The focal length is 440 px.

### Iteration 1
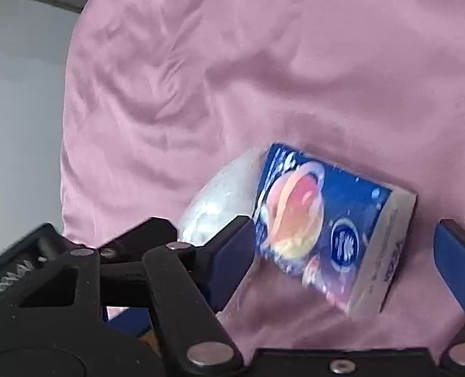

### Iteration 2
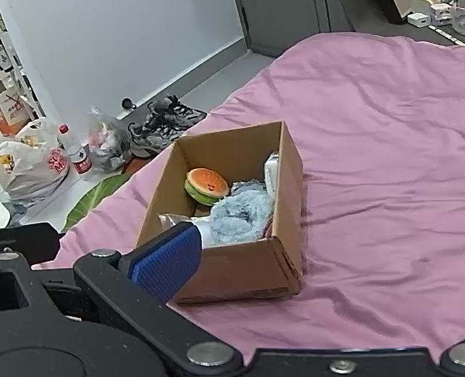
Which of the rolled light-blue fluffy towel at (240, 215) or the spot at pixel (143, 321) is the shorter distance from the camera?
spot at pixel (143, 321)
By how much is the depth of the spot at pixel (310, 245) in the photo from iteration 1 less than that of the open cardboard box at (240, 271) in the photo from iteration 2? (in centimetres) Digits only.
26.7
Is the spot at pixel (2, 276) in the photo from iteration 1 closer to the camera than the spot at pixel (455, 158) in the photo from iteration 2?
Yes.
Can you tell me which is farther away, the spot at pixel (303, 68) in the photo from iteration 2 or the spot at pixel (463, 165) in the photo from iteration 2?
spot at pixel (303, 68) in the photo from iteration 2
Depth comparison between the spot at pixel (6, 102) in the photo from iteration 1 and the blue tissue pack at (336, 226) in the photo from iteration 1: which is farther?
spot at pixel (6, 102) in the photo from iteration 1
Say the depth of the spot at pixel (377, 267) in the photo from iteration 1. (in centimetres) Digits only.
15.5
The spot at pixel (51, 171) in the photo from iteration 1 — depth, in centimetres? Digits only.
144.4
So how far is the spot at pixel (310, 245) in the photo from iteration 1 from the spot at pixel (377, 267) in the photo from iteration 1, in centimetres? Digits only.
2.8
